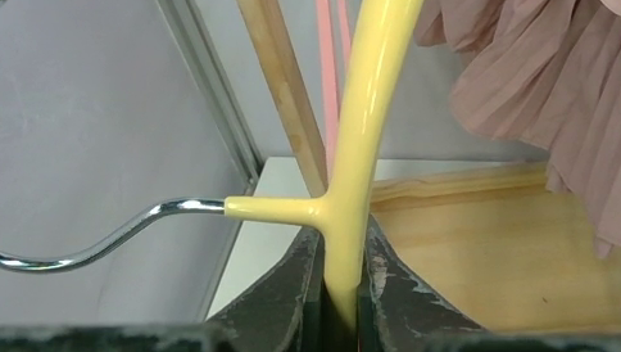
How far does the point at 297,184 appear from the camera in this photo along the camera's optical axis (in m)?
0.82

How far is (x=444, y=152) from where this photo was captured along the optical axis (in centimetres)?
78.0

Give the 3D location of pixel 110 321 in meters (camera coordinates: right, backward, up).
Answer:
(-0.206, -0.596, -0.151)

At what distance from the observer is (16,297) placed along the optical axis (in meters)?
0.48

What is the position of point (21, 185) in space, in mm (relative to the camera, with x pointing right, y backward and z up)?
(-243, -485, -8)

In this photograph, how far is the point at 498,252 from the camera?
66.3 cm

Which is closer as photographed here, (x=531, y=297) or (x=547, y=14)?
(x=547, y=14)

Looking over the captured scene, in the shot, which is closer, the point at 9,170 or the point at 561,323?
the point at 9,170

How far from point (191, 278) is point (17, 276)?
0.28 m

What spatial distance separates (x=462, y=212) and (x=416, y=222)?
2.43 inches

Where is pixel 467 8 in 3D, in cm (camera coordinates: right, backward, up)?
(13.3, -45.6, 14.2)

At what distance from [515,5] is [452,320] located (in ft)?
1.22

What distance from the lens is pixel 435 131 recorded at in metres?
0.76

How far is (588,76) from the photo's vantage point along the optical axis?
0.40 meters

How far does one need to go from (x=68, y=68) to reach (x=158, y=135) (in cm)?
15.2

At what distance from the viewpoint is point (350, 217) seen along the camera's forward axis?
0.10 m

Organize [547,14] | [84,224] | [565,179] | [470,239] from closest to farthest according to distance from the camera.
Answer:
[547,14] < [565,179] < [84,224] < [470,239]

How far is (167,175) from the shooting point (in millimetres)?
685

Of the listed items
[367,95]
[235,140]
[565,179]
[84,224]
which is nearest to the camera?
[367,95]

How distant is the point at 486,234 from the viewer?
2.246 ft

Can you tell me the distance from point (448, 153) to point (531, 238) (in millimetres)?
175

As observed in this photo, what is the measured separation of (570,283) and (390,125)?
0.31 metres

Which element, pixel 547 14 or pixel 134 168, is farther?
pixel 134 168
